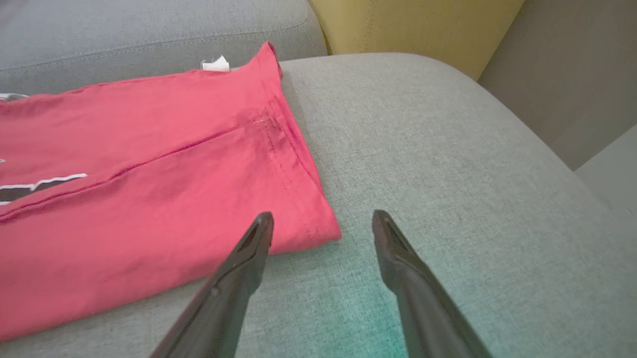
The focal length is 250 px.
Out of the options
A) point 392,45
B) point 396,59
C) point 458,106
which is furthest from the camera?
point 392,45

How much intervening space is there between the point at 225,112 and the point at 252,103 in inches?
0.91

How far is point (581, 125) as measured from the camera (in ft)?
1.304

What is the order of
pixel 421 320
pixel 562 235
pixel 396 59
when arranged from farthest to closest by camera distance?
pixel 396 59 → pixel 562 235 → pixel 421 320

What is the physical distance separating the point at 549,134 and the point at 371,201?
487 millimetres

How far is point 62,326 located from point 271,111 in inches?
6.54

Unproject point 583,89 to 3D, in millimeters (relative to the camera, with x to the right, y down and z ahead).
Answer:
(419, -174, 365)

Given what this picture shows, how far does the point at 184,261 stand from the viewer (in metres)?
0.120

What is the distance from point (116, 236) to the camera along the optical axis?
0.127 m

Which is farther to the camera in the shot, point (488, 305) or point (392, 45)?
point (392, 45)

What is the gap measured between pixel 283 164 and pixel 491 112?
0.742 feet

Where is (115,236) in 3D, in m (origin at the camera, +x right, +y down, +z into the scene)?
(-0.107, 0.020, 0.126)

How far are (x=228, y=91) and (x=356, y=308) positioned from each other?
8.08 inches

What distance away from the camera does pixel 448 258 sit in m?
0.145

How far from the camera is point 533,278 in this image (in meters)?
0.144

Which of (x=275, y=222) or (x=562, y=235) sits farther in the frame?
(x=562, y=235)

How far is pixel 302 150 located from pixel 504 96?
0.535m

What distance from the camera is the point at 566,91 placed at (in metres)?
0.388

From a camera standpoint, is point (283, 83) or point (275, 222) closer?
point (275, 222)

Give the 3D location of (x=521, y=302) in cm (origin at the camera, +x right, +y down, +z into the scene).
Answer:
(11.5, 5.9, 13.5)

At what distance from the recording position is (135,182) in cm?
14.4

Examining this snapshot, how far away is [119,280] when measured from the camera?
0.114 metres

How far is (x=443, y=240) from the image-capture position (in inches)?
5.95
